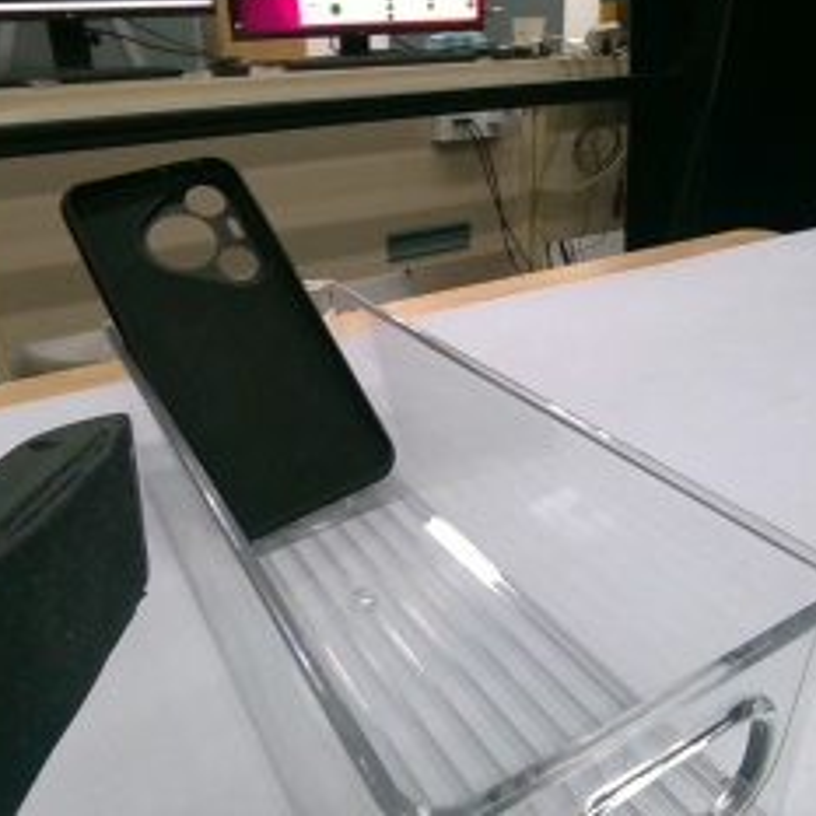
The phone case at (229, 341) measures 7.7 centimeters across.
